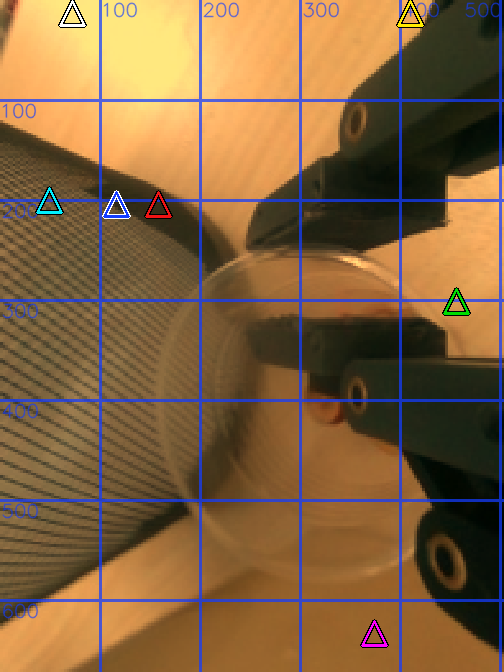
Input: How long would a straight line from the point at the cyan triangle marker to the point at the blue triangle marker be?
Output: about 4 cm
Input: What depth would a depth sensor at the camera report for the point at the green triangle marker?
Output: about 16 cm
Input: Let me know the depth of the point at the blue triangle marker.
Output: about 18 cm
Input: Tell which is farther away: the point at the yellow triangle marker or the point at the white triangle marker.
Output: the point at the white triangle marker
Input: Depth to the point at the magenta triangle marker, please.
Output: about 13 cm
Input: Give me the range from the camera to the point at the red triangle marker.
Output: about 21 cm
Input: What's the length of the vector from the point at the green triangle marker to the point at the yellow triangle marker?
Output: about 11 cm
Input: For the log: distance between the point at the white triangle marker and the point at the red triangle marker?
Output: about 19 cm
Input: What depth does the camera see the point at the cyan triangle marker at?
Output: about 15 cm
